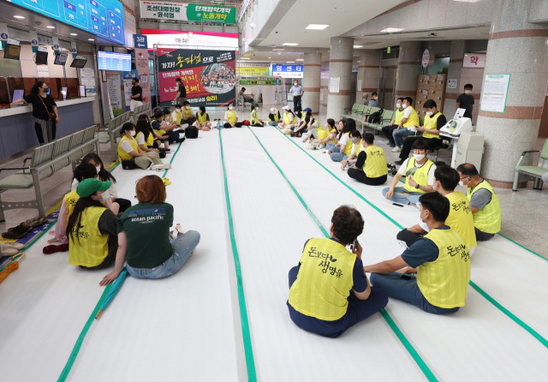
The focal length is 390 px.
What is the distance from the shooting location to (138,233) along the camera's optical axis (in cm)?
317

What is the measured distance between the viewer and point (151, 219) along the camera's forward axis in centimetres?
317

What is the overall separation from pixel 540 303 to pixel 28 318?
412 centimetres

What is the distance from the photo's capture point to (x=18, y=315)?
2.98 m

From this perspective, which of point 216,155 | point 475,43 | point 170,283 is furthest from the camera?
point 475,43

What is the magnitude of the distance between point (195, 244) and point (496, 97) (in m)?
5.79

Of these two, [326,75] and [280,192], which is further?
[326,75]

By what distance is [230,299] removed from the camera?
320cm

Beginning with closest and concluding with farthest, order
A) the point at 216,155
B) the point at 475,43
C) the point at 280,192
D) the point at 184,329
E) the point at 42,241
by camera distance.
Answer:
the point at 184,329, the point at 42,241, the point at 280,192, the point at 216,155, the point at 475,43

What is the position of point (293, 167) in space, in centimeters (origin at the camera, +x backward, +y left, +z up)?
(-767, -38, 47)

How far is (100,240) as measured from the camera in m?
3.43

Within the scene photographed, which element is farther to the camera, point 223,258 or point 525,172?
point 525,172

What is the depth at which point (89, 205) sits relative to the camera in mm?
3352

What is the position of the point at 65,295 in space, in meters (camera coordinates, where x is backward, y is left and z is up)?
(-3.21, 1.73, -0.87)

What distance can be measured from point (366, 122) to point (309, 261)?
10.2 m

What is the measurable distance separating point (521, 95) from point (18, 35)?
11421 millimetres

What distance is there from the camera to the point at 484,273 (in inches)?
147

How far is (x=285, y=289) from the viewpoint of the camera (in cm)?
334

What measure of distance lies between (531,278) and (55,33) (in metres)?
12.3

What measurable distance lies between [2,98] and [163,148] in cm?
404

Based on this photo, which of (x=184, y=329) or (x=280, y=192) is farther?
(x=280, y=192)

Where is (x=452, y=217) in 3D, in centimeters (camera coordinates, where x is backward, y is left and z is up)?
(-350, -162, -24)

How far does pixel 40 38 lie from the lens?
10797 millimetres
